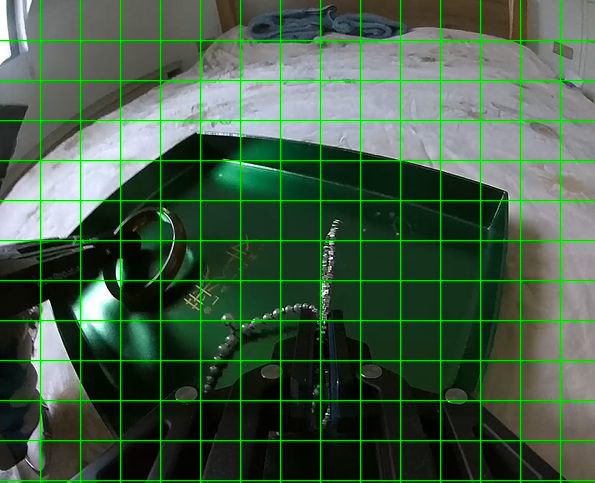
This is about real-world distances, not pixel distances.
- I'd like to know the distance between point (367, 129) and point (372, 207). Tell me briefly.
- Estimated: 13.5 cm.
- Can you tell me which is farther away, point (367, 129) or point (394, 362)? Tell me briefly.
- Point (367, 129) is further.
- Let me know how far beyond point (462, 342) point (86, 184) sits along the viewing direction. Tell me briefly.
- 24.6 cm, approximately.
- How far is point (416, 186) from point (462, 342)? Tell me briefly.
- Around 10.5 cm.
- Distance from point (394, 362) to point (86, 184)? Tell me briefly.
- Close to 49.0 cm.
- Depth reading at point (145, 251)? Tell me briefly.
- About 19.0 cm from the camera.
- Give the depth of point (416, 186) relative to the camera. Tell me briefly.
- 17.0 cm.
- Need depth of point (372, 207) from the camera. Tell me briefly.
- Point (372, 207) sits about 18.6 cm away.
